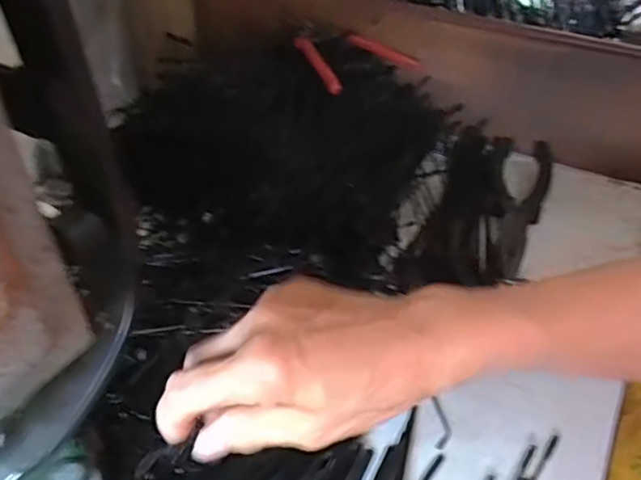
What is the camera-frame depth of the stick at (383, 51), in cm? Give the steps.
Edge pixels: (346, 36), (419, 67)
Real span parallel to the image plane ≈ 8.0 cm
Span in the image = √((419 − 346)² + (67 − 36)²) = 79 px
Focal length ≈ 580 px
Distance from the camera = focal length × real span / span in the image = 580 × 8.0 / 79 = 58.7 cm
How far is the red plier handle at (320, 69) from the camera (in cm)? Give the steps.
Edge pixels: (298, 37), (339, 93)
Real span parallel to the image plane ≈ 6.5 cm
Span in the image = √((339 − 298)² + (93 − 37)²) = 69 px
Distance from the camera = focal length × real span / span in the image = 580 × 6.5 / 69 = 54.6 cm
